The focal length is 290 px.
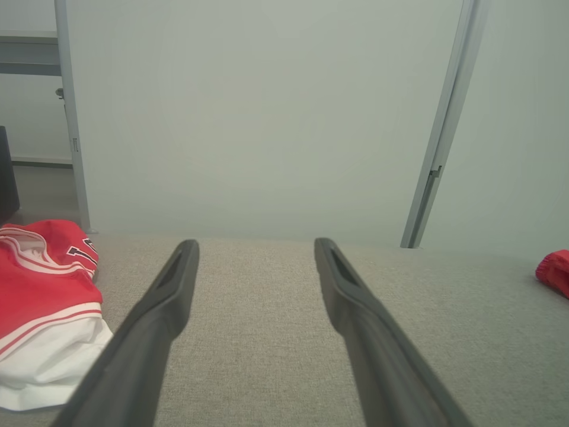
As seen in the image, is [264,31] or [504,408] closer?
[504,408]

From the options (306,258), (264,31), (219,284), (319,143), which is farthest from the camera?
(319,143)

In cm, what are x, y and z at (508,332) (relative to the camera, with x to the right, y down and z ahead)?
(27.4, 14.6, 36.5)

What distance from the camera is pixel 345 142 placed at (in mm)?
822

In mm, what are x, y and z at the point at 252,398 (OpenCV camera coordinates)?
(-28, 160, 242)

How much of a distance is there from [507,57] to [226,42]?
2.371ft

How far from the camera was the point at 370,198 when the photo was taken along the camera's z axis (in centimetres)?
88.7

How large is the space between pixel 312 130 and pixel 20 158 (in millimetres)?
3036

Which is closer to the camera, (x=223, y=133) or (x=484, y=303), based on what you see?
(x=484, y=303)

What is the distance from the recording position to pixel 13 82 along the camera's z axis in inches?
89.11

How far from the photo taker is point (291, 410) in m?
0.24

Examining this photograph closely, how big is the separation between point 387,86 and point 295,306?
66.6cm

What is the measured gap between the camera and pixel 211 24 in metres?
0.69

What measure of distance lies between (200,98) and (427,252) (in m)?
0.64

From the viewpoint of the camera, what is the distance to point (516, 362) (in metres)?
0.32

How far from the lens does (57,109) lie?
7.756 ft

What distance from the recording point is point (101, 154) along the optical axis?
753mm

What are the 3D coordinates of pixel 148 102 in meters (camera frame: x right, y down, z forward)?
(-0.347, -0.284, 0.725)

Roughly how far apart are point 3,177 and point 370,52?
174.6 centimetres

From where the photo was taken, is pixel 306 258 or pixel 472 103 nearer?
pixel 306 258

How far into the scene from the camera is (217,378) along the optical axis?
0.835ft

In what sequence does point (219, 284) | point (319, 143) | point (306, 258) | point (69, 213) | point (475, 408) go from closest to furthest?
point (475, 408)
point (219, 284)
point (306, 258)
point (319, 143)
point (69, 213)

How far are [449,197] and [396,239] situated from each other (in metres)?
0.20
